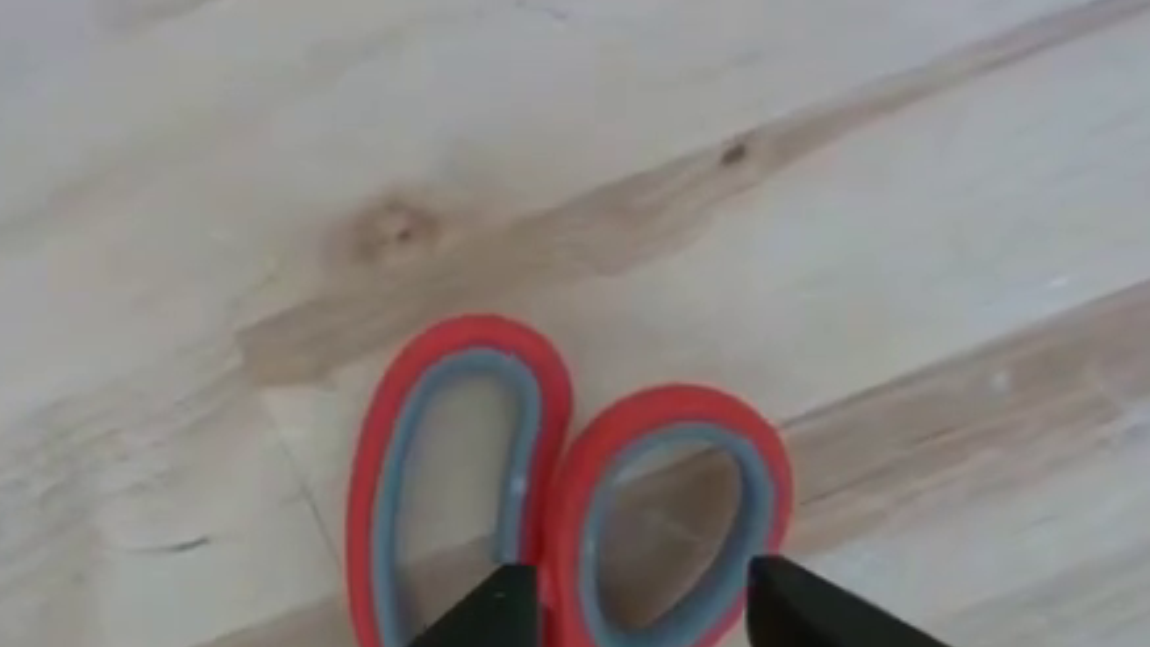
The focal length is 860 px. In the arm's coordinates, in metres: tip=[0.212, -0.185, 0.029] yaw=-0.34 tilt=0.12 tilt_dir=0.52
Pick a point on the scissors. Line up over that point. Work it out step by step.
Scissors: pixel (567, 524)
Going straight down, the gripper lands at: (609, 510)
Gap right in the image: about -0.007 m
Gap up in the image: about -0.001 m
Image right, in the arm's axes = (cos(yaw), sin(yaw)) = (cos(-0.34), sin(-0.34)) = (0.943, -0.333)
Image up, in the arm's axes = (-sin(yaw), cos(yaw)) = (0.333, 0.943)
Move = gap right * image right + gap up * image up = -0.007 * (0.943, -0.333) + (-0.001) * (0.333, 0.943) = (-0.007, 0.001) m
Target = tip + move = (0.212, -0.185) + (-0.007, 0.001) = (0.205, -0.184) m
Length of the move = sqrt((-0.007)^2 + 0.001^2) = 0.007 m
Lined up already (within 0.02 m)? 0.007 < 0.02, so yes
